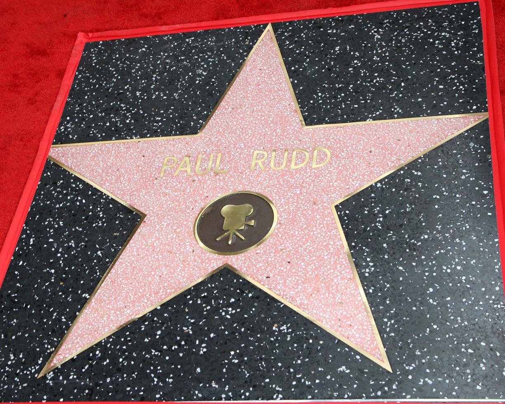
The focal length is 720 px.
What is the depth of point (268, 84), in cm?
134.8
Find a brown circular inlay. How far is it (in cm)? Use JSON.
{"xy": [235, 222], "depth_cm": 119.2}
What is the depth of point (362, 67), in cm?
133.0
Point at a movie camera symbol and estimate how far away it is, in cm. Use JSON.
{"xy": [235, 220], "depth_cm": 119.4}
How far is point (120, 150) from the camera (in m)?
1.330
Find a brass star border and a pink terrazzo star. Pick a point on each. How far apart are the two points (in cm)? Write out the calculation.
Brass star border: pixel (228, 265), depth ≈ 115.9 cm
Pink terrazzo star: pixel (294, 196), depth ≈ 120.2 cm
Gap in the image plane ≈ 15.7 cm
Depth gap = 120.2 - 115.9 = 4.3 cm
Distance = sqrt(gap in the image plane^2 + depth gap^2) = sqrt(15.7^2 + 4.3^2) = 16.3 cm
